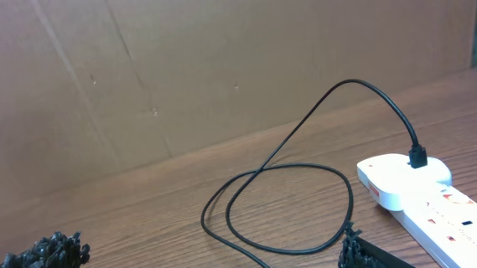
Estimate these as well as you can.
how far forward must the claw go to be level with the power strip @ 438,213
14.0 cm
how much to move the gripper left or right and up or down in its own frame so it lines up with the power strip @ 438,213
21.7 cm to the right; 9.3 cm down
